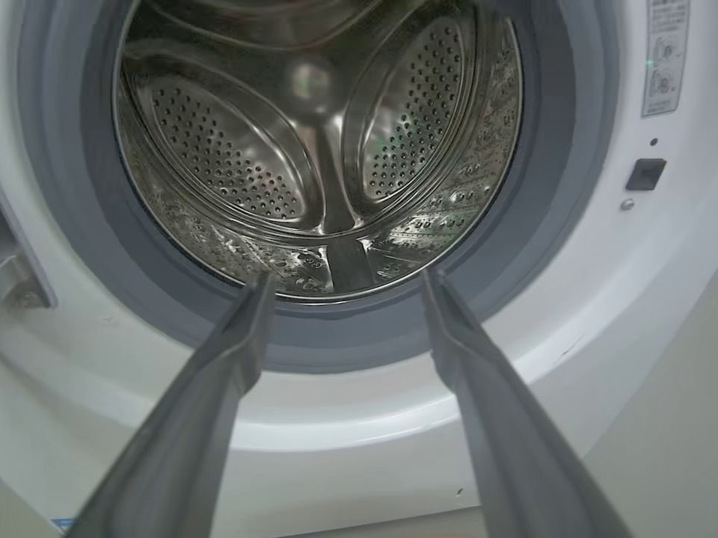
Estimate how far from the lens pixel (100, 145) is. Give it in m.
I'd estimate 0.209 m.
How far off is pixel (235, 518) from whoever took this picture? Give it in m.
Looks like 0.422 m.
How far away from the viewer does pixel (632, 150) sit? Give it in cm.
Looks like 23.9 cm.
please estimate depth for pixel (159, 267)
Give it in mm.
Roughly 260 mm from the viewpoint.
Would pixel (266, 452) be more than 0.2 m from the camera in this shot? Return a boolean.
True
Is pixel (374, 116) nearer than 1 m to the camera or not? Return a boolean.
True
